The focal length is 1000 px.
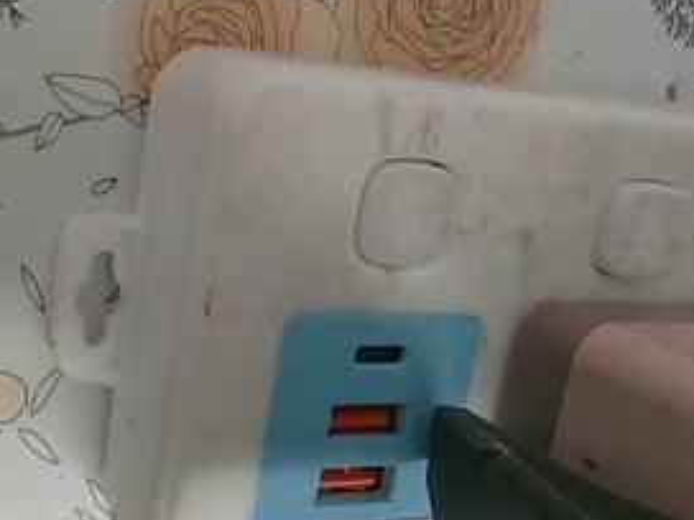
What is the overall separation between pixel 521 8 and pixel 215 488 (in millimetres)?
100

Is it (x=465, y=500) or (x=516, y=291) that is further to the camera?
(x=516, y=291)

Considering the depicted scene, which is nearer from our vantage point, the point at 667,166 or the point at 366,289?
the point at 366,289

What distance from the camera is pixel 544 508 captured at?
107mm

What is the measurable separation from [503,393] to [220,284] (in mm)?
53

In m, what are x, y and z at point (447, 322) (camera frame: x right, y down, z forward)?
(0.014, 0.009, 0.152)

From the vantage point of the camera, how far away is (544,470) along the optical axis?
0.385 feet

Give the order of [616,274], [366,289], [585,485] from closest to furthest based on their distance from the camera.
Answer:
[585,485], [366,289], [616,274]

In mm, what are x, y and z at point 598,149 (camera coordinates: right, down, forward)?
(36, -16, 158)

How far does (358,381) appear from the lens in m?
0.147

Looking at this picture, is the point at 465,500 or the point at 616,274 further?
the point at 616,274

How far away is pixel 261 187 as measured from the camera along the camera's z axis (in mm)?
132

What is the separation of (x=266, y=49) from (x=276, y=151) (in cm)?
3.4

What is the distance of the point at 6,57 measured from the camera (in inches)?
5.44

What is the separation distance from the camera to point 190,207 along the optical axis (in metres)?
0.131

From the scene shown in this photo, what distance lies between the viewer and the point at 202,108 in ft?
0.427

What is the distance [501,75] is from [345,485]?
0.258ft

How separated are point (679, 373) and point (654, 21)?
89 mm

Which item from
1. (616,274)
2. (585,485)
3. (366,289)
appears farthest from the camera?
(616,274)

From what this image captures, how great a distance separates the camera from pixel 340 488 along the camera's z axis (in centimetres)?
15.3

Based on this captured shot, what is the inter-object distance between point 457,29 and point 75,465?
0.322 feet

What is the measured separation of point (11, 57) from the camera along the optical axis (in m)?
0.139

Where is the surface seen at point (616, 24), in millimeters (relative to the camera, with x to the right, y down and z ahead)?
(48, -43, 196)
